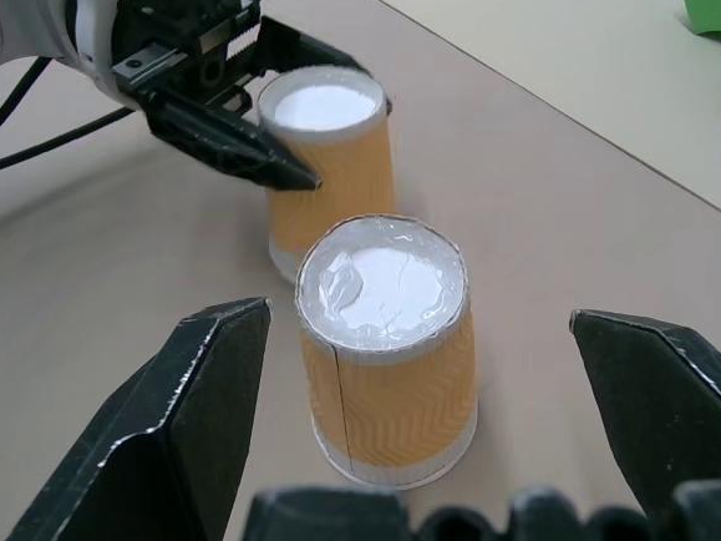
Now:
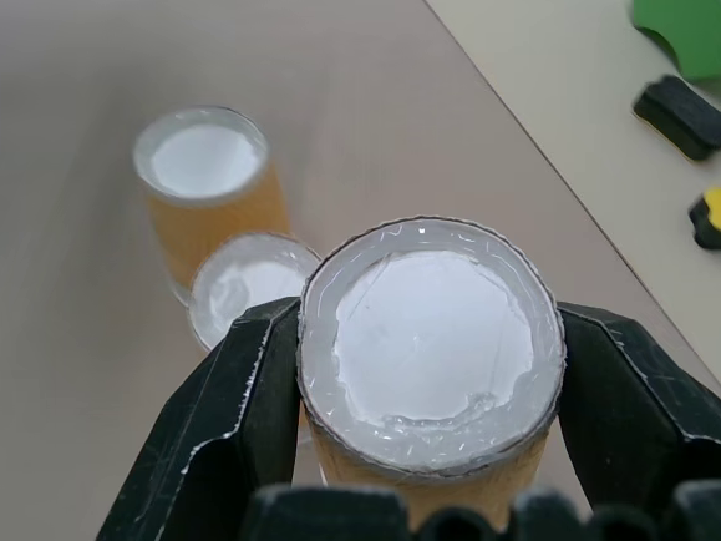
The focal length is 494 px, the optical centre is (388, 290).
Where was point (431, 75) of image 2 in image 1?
[508, 119]
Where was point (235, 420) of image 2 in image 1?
on the gripper
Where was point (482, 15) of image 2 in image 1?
[536, 56]
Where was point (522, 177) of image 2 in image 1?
[647, 199]
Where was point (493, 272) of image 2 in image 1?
moved
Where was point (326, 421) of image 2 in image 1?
moved
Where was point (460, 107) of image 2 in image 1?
[550, 143]
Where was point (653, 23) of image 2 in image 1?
out of view
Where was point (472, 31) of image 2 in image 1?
[533, 72]
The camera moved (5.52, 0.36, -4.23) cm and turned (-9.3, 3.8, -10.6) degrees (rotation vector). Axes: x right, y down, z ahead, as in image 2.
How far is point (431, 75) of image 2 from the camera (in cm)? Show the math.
Match in image 1: (508, 119)
Lens distortion: small
Without the rotation = (508, 119) rotated by (9.3, -3.8, 10.6) degrees = (519, 51)
Parallax in x = 519 - 431 = 88 px
Pixels from centre = 519 - 388 = 131 px
Depth = (focal length × move right - pixels from centre × move ahead) / parallax = (494 × 5.52 - 131 × (-4.23)) / 88 = (2726.88 - (-554.13)) / 88 = 3281.01 / 88 = 37.3 cm
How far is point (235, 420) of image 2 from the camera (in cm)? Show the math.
Match in image 1: it moves with the camera, so can't triangulate
Estimated depth ≈ 6.1 cm
